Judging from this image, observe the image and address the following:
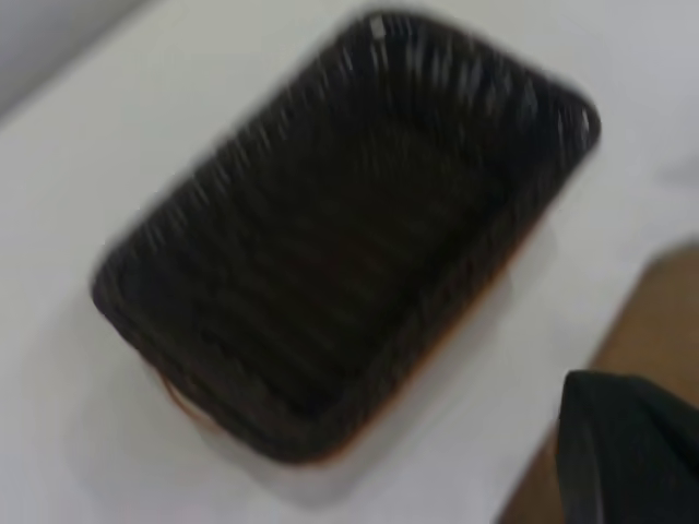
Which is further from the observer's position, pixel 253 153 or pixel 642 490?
pixel 253 153

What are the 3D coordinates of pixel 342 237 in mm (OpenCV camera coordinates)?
(-11, -26, 519)

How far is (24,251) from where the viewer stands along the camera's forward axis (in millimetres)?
551

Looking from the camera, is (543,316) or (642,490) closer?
(642,490)

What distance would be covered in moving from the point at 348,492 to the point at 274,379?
0.092 m

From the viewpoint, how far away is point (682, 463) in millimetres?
96

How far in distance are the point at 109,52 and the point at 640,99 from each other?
486 mm

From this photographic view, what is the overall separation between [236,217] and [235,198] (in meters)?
0.015

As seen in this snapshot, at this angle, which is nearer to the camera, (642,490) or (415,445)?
(642,490)

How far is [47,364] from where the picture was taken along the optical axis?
510mm

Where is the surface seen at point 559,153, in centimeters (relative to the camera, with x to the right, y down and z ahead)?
(13.0, -7.5, 43.1)

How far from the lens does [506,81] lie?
0.463 m

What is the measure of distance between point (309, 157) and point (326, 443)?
25.2 cm

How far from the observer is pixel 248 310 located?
49.6 cm

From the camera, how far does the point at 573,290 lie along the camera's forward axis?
20.12 inches

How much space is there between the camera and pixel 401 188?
0.535 meters

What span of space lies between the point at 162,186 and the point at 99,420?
201mm

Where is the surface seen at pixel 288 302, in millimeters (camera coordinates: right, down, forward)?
(-50, 24, 498)

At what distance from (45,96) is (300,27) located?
244 millimetres

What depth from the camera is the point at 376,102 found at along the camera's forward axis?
21.42 inches

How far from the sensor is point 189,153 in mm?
587
